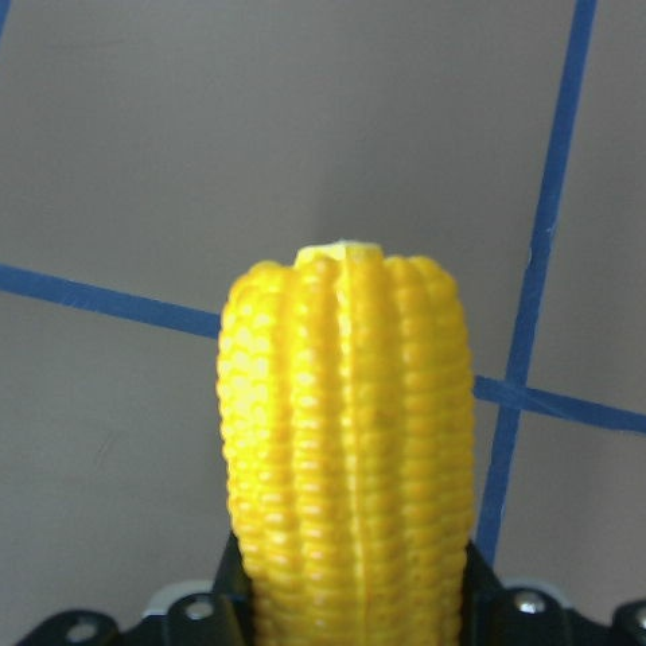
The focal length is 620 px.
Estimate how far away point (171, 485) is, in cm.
23.7
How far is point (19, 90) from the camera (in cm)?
23.8
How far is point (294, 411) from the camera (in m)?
0.111
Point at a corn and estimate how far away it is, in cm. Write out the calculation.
Pixel: (346, 384)
Endpoints: (224, 444), (471, 444)
Size in pixels = 471 - 224 = 247 px
Actual size: about 4.8 cm
Depth = focal length * actual size / size in pixels = 620 * 4.8 / 247 = 12.0 cm
